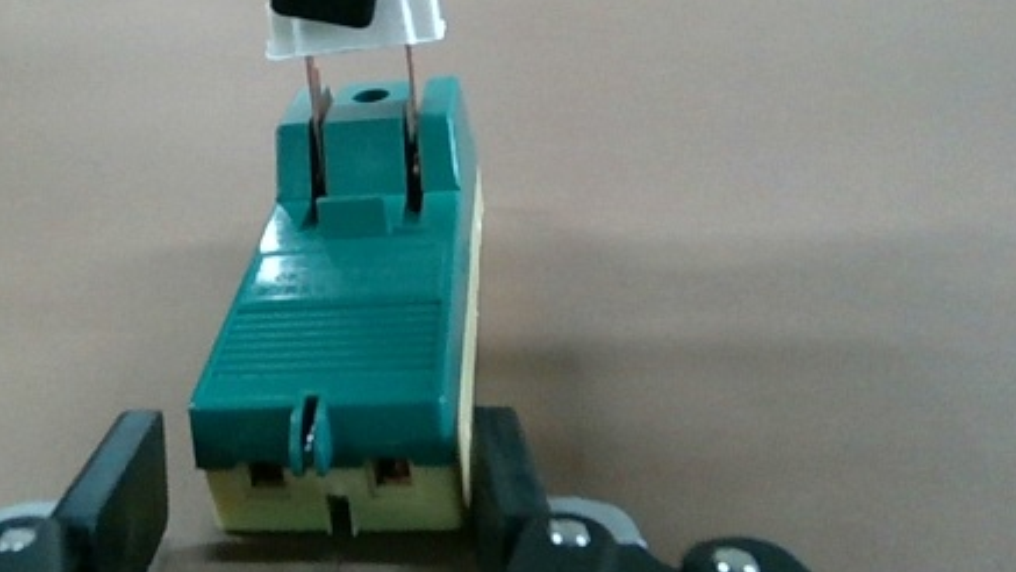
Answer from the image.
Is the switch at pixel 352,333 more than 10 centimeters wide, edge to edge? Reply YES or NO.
NO.
